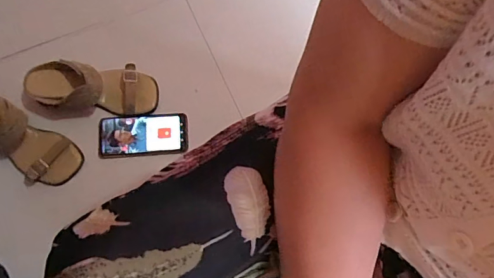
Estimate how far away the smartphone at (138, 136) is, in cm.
79.1
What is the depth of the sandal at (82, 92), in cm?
78.0
